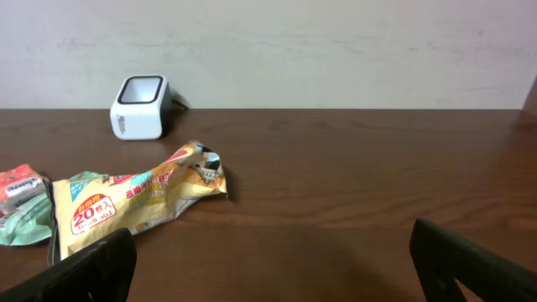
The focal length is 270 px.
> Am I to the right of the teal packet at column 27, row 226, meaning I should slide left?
yes
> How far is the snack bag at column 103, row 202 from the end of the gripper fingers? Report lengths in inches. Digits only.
8.7
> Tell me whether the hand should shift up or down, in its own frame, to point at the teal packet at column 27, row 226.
down
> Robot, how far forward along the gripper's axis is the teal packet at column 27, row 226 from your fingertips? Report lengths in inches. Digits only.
6.1
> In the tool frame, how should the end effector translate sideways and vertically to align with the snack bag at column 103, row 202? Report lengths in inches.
left 6.1, then down 3.1
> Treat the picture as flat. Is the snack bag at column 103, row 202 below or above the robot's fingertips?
above
